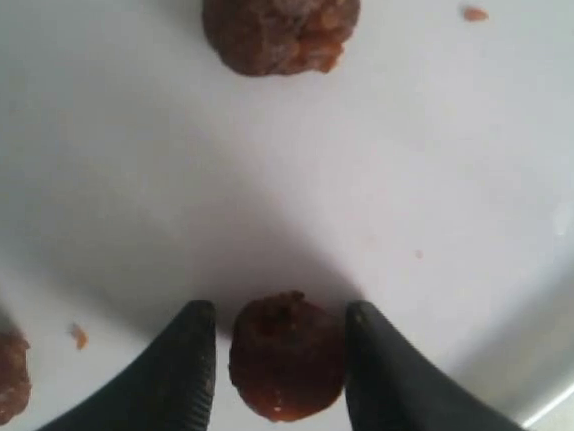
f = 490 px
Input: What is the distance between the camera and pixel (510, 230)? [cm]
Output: 11.8
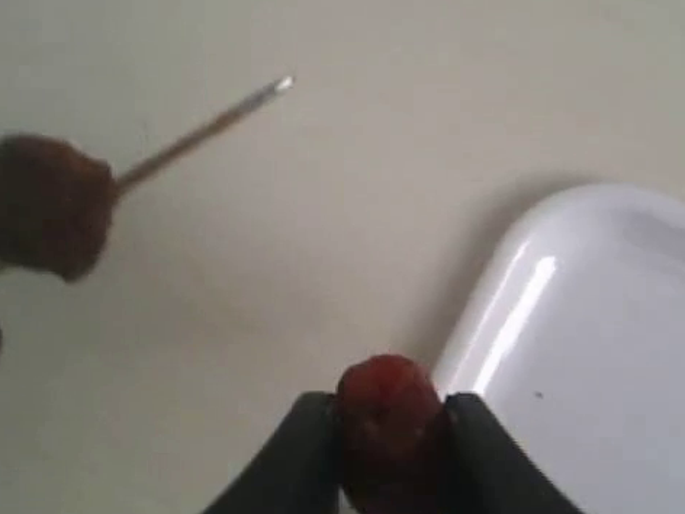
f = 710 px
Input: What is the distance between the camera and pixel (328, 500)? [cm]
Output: 10.3
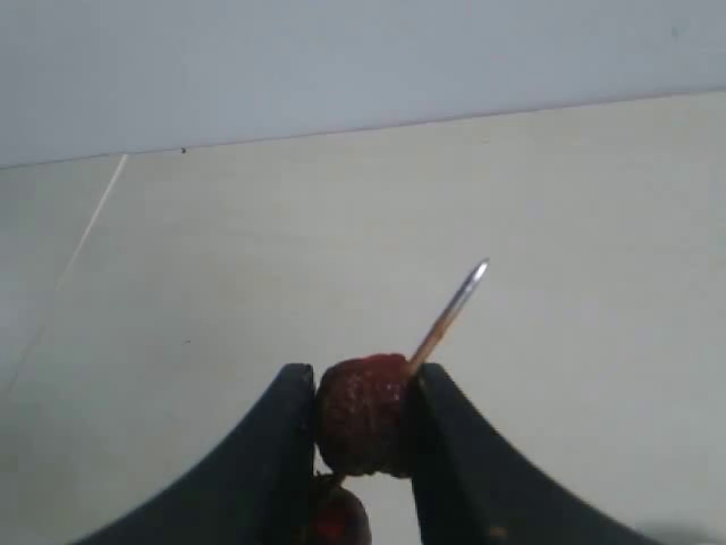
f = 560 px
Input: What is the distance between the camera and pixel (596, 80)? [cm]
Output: 30.7
